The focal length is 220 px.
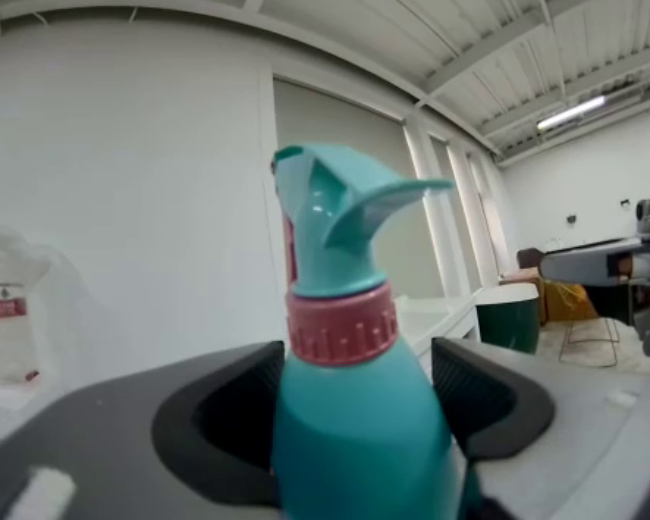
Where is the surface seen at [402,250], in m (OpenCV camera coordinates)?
(0.604, -0.069, 1.652)

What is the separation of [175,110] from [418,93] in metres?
2.110

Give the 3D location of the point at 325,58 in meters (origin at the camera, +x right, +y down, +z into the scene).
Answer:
(-0.044, -1.577, 1.337)

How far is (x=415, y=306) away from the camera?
1.198 meters

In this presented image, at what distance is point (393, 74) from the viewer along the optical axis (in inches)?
57.77

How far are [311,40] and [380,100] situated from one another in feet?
2.768

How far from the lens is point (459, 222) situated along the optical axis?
7.490 ft

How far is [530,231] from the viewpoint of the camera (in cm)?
320.0

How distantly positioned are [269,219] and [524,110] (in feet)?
12.405

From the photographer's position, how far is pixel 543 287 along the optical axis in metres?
1.643

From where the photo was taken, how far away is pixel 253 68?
1.022 metres

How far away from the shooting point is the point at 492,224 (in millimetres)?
2744

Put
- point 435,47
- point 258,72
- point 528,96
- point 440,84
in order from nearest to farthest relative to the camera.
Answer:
1. point 258,72
2. point 435,47
3. point 440,84
4. point 528,96

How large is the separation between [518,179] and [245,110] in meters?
4.888

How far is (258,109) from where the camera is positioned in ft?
3.343

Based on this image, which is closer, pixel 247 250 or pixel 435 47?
pixel 247 250

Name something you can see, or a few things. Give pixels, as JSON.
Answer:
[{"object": "spray bottle", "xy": [355, 435]}]

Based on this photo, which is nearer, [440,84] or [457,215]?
[440,84]
